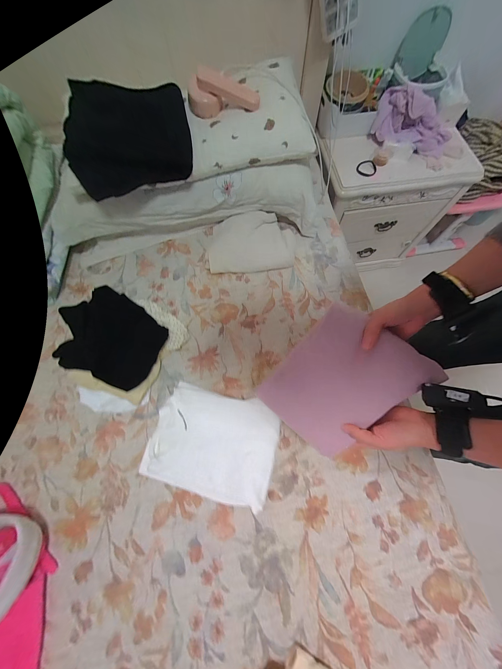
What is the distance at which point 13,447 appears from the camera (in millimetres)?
540

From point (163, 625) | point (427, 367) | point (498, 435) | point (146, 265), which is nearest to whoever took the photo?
point (498, 435)

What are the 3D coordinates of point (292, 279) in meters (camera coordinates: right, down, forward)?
(0.119, -0.159, 0.669)

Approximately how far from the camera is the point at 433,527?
0.459 meters

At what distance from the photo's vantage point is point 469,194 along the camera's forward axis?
97.8cm

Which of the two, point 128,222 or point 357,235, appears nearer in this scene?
point 128,222

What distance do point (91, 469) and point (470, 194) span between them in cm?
163.6

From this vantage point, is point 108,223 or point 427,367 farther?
point 108,223

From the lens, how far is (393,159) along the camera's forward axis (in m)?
0.796

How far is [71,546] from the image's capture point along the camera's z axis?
0.471 metres

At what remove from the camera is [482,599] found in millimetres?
429

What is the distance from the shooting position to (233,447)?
498mm

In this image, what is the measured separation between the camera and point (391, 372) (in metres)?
0.380

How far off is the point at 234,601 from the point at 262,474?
0.748 ft

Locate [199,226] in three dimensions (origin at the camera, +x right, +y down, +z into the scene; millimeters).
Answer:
(-157, -333, 709)

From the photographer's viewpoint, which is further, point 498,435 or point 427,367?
point 427,367

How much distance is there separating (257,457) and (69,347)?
48.6 centimetres

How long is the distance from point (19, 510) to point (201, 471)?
15.56 inches

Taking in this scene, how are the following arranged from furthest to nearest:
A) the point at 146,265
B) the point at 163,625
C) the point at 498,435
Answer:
the point at 146,265 → the point at 163,625 → the point at 498,435

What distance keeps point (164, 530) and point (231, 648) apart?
0.224 metres

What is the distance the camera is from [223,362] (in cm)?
58.7

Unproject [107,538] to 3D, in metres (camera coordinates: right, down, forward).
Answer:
(-0.296, 0.421, 0.475)

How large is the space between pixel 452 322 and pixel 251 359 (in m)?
0.397
